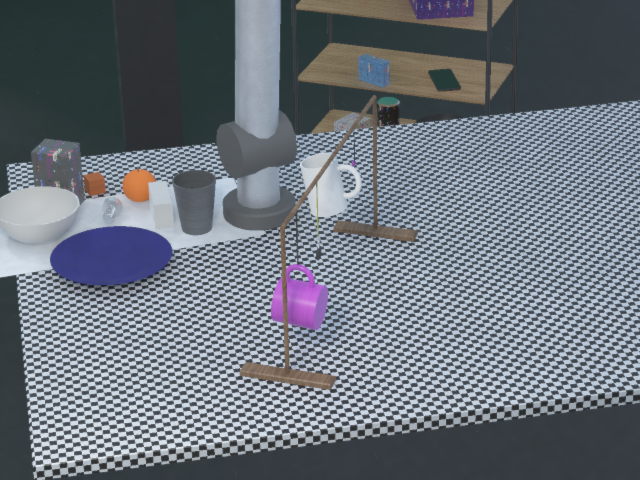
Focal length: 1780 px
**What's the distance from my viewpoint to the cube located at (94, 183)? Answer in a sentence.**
The depth is 11.7 ft.

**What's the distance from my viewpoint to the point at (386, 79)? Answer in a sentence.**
The depth is 16.5 ft.

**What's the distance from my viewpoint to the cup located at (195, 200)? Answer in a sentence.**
The depth is 11.1 ft.

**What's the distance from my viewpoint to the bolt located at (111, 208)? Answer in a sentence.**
The depth is 11.4 ft.

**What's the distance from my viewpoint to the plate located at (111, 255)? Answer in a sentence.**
The depth is 11.0 ft.

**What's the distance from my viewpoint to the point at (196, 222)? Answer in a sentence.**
The depth is 11.2 ft.

